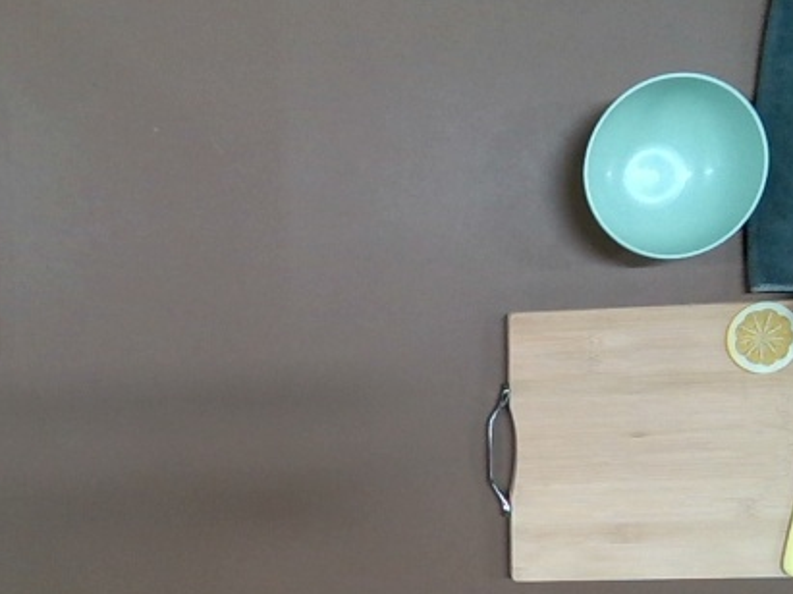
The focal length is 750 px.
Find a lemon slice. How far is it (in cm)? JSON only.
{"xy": [766, 330], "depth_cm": 60.3}
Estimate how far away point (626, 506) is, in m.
0.641
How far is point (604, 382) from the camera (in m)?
0.624
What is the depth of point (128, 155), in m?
0.633
